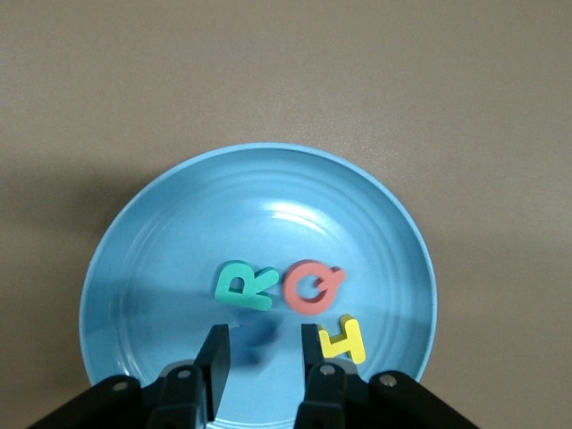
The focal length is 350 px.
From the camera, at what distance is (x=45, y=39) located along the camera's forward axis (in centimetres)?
17.9

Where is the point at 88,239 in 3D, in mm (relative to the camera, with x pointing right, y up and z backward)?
(-112, -14, -193)

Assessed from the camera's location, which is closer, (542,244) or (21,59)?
(21,59)

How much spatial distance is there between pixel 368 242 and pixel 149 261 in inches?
5.00

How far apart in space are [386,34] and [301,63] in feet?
0.179

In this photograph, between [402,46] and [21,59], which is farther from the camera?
[402,46]

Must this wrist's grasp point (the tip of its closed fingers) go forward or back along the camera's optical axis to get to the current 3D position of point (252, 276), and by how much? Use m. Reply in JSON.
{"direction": "forward", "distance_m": 0.034}

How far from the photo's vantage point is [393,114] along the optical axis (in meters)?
0.210

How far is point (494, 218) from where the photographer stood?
0.748 feet

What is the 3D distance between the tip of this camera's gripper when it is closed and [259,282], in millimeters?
41

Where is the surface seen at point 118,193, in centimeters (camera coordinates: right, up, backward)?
(-9.5, 1.3, -19.2)

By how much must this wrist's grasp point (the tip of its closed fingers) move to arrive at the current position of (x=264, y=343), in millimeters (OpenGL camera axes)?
(-4, -18, -45)

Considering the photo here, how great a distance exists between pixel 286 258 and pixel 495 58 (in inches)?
7.13

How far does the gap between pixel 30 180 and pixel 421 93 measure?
0.752 ft

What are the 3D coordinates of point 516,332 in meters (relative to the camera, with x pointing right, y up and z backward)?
(0.161, -0.082, -0.241)

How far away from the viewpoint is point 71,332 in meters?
0.197

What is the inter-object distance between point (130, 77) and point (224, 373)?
0.159m

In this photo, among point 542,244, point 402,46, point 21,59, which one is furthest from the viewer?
point 542,244

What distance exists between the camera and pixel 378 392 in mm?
104

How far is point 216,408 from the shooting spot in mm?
128

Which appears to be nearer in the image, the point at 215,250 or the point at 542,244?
the point at 215,250

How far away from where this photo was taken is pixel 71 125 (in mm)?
185

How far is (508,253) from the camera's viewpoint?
9.15 inches

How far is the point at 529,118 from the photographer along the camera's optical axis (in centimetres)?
22.3

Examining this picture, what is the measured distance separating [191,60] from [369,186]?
120 mm

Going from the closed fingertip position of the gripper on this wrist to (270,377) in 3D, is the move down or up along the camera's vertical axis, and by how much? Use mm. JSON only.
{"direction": "down", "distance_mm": 40}

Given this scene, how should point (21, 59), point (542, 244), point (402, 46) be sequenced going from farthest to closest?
point (542, 244) > point (402, 46) > point (21, 59)
